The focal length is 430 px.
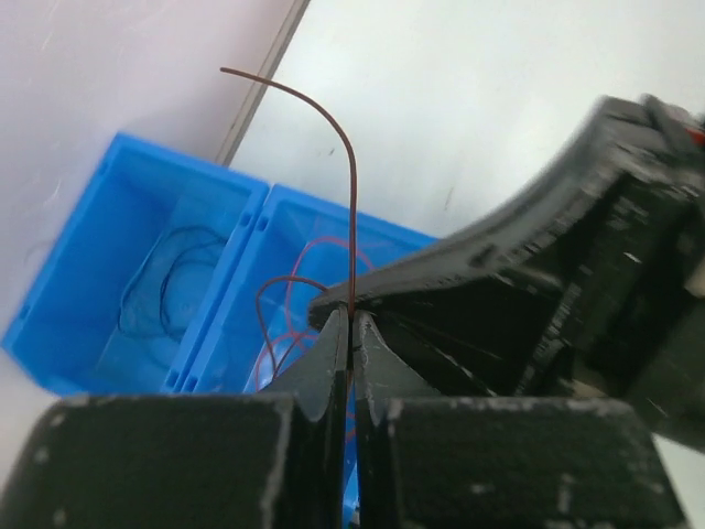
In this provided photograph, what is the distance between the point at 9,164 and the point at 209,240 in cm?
18.7

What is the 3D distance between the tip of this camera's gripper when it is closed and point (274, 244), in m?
0.23

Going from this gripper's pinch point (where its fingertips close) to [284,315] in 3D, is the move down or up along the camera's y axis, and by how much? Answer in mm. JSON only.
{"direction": "down", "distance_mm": 31}

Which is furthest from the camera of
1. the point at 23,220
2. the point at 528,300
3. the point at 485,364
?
the point at 23,220

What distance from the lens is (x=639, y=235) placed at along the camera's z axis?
8.9 cm

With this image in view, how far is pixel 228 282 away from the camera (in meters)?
0.34

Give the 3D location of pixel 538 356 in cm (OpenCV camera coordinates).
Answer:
(5.0, 2.5, 11.9)

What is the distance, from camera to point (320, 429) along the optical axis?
0.144ft

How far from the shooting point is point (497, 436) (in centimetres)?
3.2

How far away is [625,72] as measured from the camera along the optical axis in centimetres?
47.0

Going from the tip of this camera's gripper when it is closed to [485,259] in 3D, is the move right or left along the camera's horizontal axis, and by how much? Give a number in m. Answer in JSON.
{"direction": "right", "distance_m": 0.037}

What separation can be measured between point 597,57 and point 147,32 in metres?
0.47

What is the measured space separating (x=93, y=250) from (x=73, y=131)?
10.4cm

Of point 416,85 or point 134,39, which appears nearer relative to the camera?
point 134,39

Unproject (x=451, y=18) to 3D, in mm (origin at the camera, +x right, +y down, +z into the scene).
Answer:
(112, -295, 505)

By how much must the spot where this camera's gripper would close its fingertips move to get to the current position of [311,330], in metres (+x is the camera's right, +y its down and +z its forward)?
(-0.043, 0.045, 0.283)

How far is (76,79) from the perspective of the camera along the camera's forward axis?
0.33m

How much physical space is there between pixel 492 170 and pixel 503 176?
0.044ft

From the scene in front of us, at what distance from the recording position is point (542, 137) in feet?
1.51

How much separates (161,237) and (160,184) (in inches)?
2.65

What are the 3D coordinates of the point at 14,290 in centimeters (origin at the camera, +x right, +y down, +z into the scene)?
(-27.4, 1.8, 34.1)

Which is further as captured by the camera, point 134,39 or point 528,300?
point 134,39

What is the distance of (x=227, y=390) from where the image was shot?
38.3 centimetres

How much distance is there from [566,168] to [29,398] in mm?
478

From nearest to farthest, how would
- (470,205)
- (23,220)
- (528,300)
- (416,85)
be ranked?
(528,300) → (23,220) → (470,205) → (416,85)

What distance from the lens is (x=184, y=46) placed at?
420mm

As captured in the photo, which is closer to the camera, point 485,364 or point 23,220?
point 485,364
